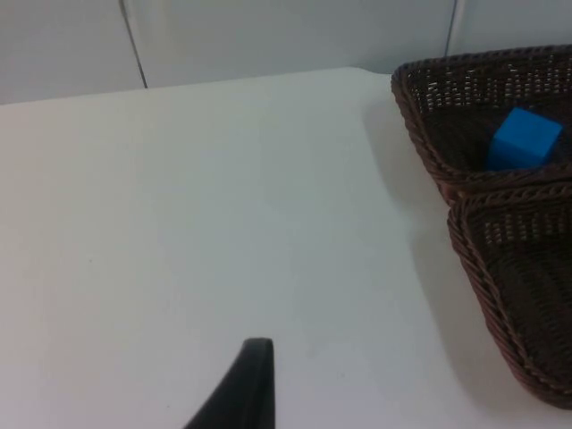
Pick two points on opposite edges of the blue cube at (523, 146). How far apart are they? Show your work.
Actual span ≈ 5.3 cm
Edges: (494, 134), (549, 157)
Apparent span = sqrt((549 - 494)^2 + (157 - 134)^2) = 60 px
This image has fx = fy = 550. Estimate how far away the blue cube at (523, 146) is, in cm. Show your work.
Depth = focal length * actual span / apparent span = 550 * 5.3 / 60 = 48.6 cm
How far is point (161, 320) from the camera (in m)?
0.479
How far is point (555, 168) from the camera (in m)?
0.489
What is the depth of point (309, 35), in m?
0.684
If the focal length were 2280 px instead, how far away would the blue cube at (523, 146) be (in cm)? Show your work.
Depth = focal length * actual span / apparent span = 2280 * 5.3 / 60 = 201.4 cm
